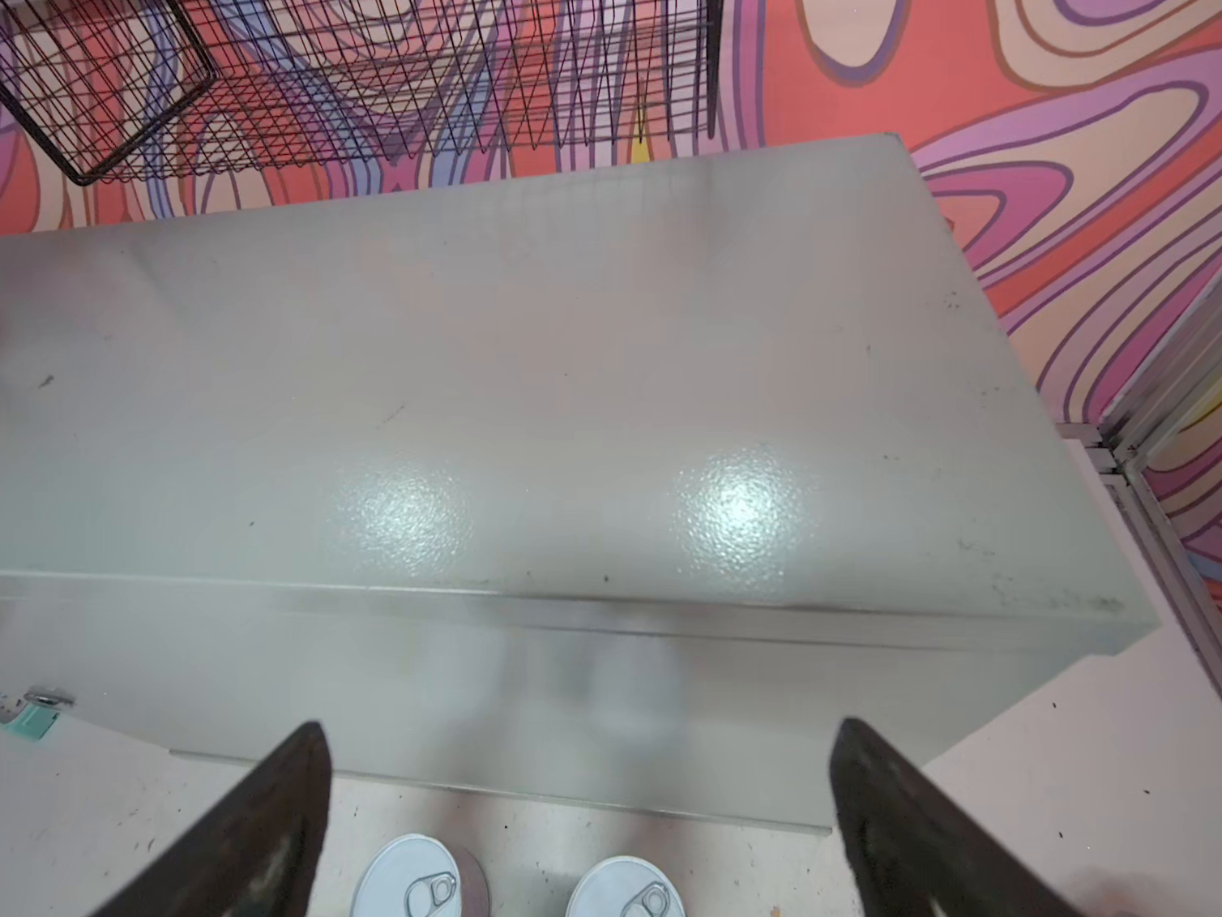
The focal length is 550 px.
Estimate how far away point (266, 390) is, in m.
0.206
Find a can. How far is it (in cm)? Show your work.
Pixel: (627, 896)
Edge pixels: (573, 892), (677, 892)
Size in pixels = 677 − 573 = 104 px
Physical size ≈ 6.3 cm
Distance from the camera = focal length × physical size ÷ size in pixels = 550 × 6.3 ÷ 104 = 33.3 cm
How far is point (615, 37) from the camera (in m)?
0.390
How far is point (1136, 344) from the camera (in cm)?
48.8
